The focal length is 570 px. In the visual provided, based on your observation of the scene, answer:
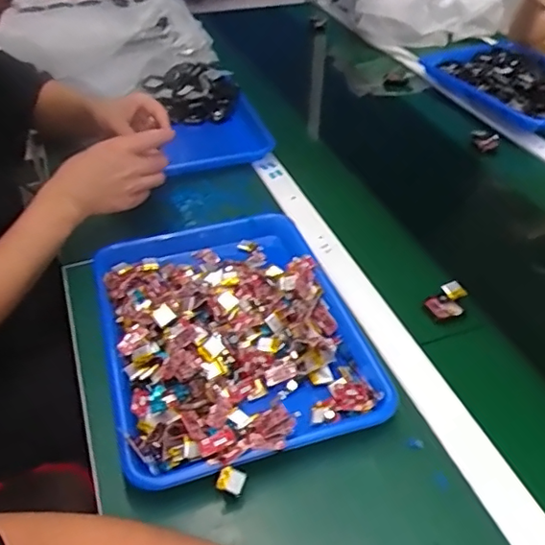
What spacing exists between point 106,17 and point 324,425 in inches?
34.67

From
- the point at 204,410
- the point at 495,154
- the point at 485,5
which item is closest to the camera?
the point at 204,410

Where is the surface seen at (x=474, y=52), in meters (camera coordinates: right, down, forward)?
(0.395, -0.431, 1.115)

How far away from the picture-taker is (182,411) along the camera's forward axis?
19.96 inches

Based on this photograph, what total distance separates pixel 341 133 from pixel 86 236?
2.898 feet

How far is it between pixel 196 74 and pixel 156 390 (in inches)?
26.23

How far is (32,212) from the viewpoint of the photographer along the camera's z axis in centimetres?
62.8

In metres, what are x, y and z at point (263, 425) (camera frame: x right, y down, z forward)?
(-0.008, 0.130, 0.484)

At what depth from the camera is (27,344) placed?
72.9 centimetres

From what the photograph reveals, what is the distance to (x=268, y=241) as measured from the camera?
712 millimetres

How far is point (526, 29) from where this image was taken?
113.4 centimetres

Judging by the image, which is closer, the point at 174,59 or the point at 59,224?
the point at 59,224

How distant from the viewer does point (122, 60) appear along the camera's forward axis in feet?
3.302

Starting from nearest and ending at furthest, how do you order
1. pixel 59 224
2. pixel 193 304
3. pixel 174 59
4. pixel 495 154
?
pixel 193 304
pixel 59 224
pixel 495 154
pixel 174 59

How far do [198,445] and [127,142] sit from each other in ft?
1.150

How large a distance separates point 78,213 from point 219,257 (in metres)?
0.170

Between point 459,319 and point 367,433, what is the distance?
18.9 cm

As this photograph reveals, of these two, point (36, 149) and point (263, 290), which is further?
point (36, 149)

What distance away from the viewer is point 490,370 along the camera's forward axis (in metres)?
0.567

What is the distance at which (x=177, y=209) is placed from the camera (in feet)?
2.546

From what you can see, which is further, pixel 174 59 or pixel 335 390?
pixel 174 59

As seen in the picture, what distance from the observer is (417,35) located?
1.185m

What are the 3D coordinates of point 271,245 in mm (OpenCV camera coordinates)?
(-2, -34, 713)
